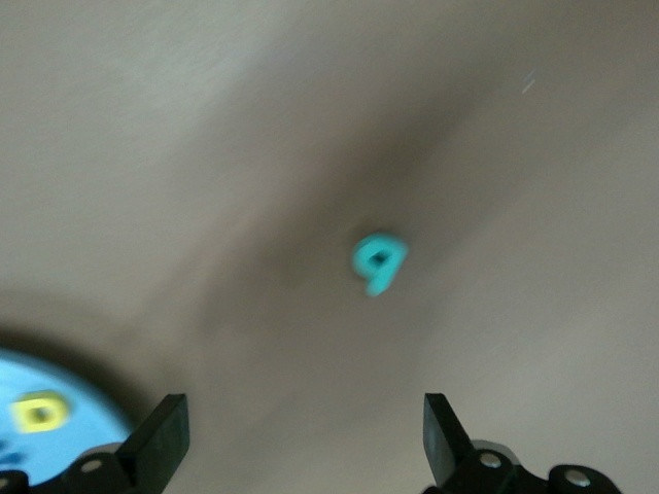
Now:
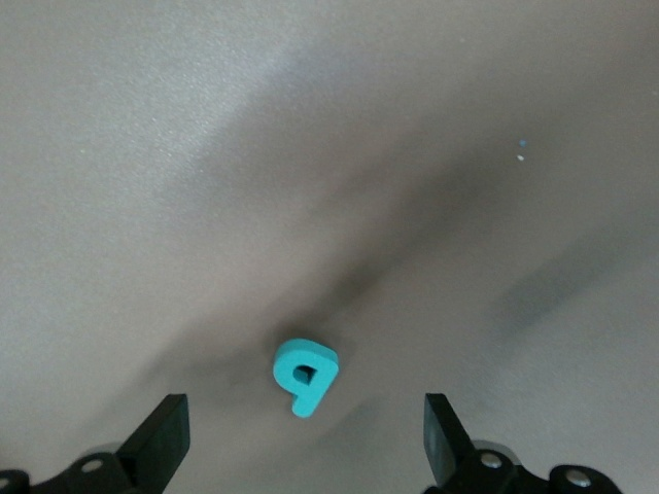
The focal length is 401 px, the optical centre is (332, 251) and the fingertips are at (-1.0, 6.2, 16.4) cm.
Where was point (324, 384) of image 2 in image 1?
[395, 264]
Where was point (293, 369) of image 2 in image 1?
[366, 260]
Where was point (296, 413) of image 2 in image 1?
[369, 293]
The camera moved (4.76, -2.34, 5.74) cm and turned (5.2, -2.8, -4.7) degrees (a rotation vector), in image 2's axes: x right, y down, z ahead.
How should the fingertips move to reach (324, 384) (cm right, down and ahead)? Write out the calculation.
Same point in image 1: (395, 264)
Lens distortion: small
Without the rotation = (395, 264) rotated by (-5.2, 2.8, 4.7) degrees = (413, 307)
Parallax in x = 413 - 324 = 89 px
Pixels from centre = 413 - 332 = 81 px
Depth = (focal length * move right - pixels from centre * move ahead) / parallax = (401 * 4.76 - 81 * 5.74) / 89 = (1908.76 - 464.94) / 89 = 1443.82 / 89 = 16.2 cm
Right of the camera = (x - centre x) * depth / focal length = (324 - 332) * 16.2 / 401 = -0.3 cm
Down from the camera = (y - centre y) * depth / focal length = (384 - 251) * 16.2 / 401 = 5.4 cm
Offset = (right, down, depth) - fingertips = (-0.3, 5.4, 16.2) - (-1.0, 6.2, 16.4) = (0.7, -0.8, -0.2) cm
Would closing now pinch that exact spot? yes
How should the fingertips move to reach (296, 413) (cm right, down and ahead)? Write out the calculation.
Same point in image 1: (369, 293)
Lens distortion: small
Without the rotation = (369, 293) rotated by (-5.2, 2.8, 4.7) degrees = (384, 334)
Parallax in x = 384 - 296 = 88 px
Pixels from centre = 384 - 332 = 52 px
Depth = (focal length * move right - pixels from centre * move ahead) / parallax = (401 * 4.76 - 52 * 5.74) / 88 = (1908.76 - 298.48) / 88 = 1610.28 / 88 = 18.3 cm
Right of the camera = (x - centre x) * depth / focal length = (296 - 332) * 18.3 / 401 = -1.6 cm
Down from the camera = (y - centre y) * depth / focal length = (413 - 251) * 18.3 / 401 = 7.4 cm
Offset = (right, down, depth) - fingertips = (-1.6, 7.4, 18.3) - (-1.0, 6.2, 16.4) = (-0.6, 1.2, 1.9) cm
Would closing now pinch that exact spot? no
